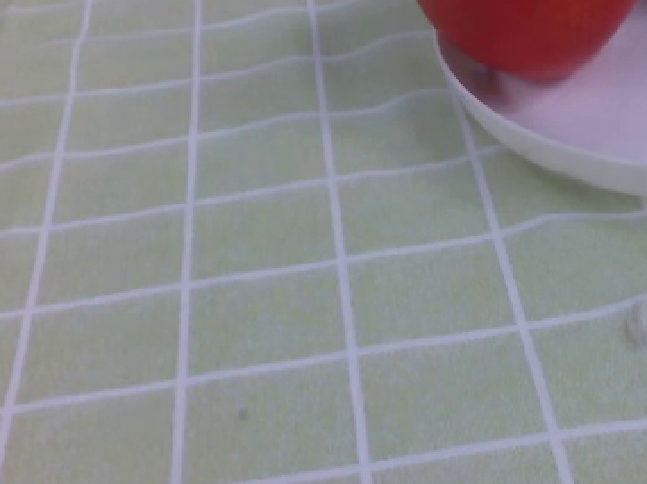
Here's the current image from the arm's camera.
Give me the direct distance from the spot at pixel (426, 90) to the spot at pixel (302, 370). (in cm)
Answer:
14.1 centimetres
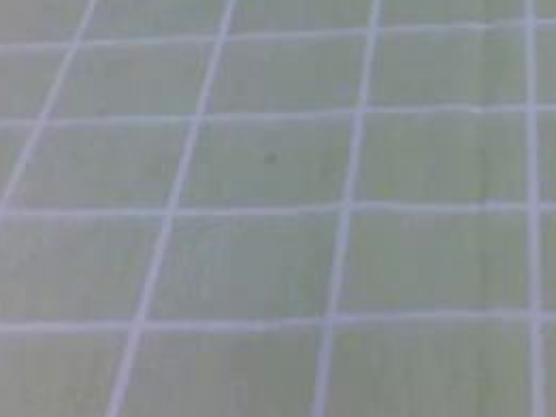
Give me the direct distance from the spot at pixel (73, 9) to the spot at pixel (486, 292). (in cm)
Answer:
18.3 centimetres
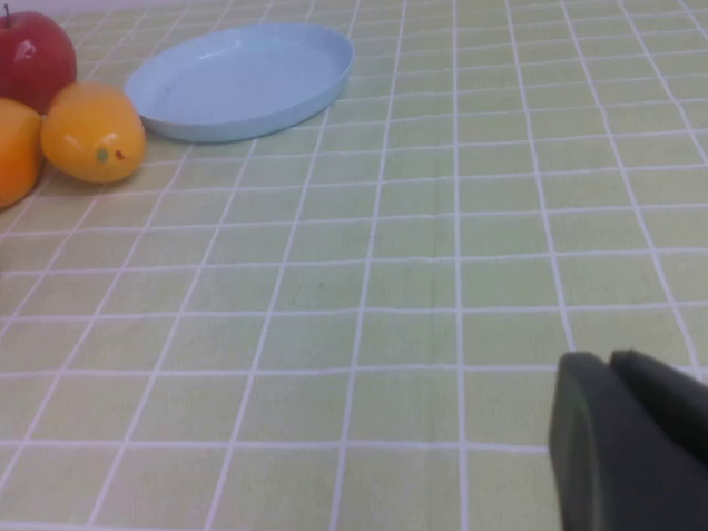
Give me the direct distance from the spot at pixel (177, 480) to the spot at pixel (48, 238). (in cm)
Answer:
21.1 centimetres
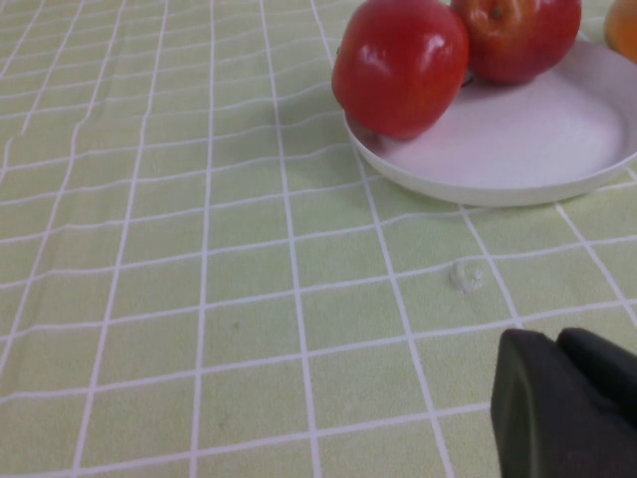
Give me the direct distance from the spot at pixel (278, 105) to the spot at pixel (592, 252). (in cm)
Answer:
24.8 centimetres
